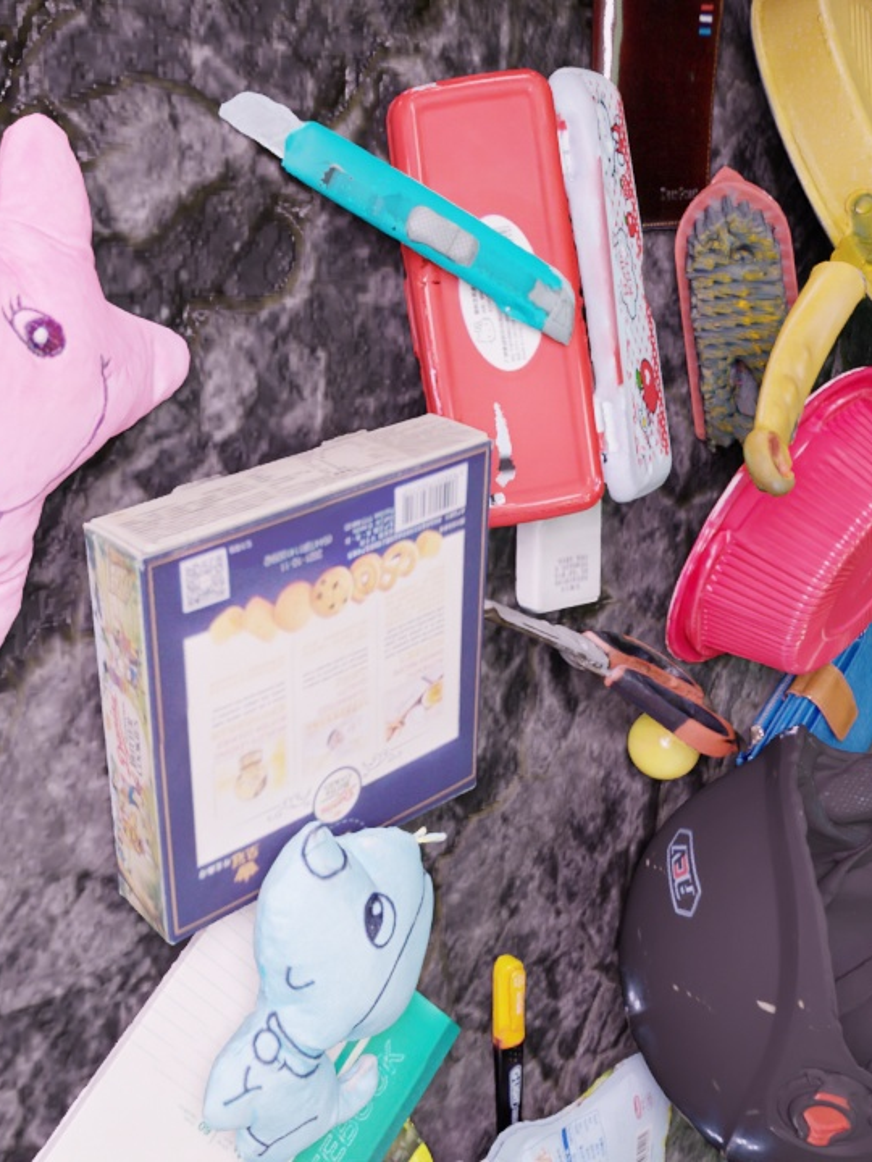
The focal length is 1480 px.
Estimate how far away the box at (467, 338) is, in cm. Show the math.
Endpoints: (493, 71), (563, 515)
True span ≈ 20.8 cm
Span in the image = sqrt((563 - 493)^2 + (515 - 71)^2) = 449 px
Distance = focal length * true span / span in the image = 1480 * 20.8 / 449 = 68.6 cm
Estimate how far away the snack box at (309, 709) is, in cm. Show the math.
Endpoints: (481, 434), (166, 938)
True span ≈ 25.2 cm
Span in the image = sqrt((481 - 166)^2 + (938 - 434)^2) = 594 px
Distance = focal length * true span / span in the image = 1480 * 25.2 / 594 = 62.8 cm
